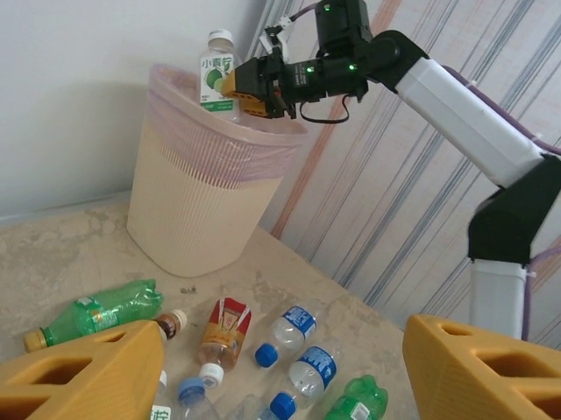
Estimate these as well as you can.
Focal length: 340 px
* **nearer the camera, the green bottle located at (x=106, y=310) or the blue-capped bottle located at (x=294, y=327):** the green bottle
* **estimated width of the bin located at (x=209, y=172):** 23.5 cm
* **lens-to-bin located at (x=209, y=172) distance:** 48.0 cm
